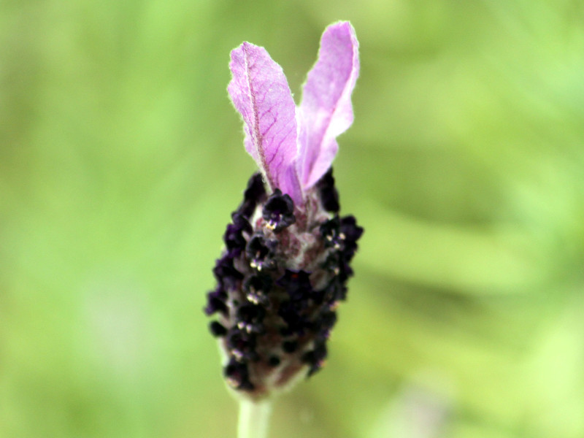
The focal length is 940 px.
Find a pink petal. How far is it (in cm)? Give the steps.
Pixel: (328, 101)
Edges: (307, 187), (345, 21)
Apparent size = sqrt((345 - 307)^2 + (187 - 21)^2) = 170 px
True size: about 1.9 cm
Depth = focal length * true size / apparent size = 940 * 1.9 / 170 = 10.5 cm
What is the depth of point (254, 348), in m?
0.105
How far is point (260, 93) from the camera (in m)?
0.096
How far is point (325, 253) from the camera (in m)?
0.101
